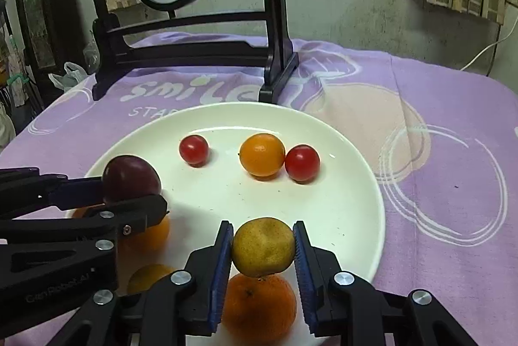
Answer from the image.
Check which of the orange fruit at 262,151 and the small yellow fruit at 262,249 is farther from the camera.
orange fruit
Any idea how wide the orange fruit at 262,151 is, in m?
0.037
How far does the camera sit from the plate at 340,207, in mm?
194
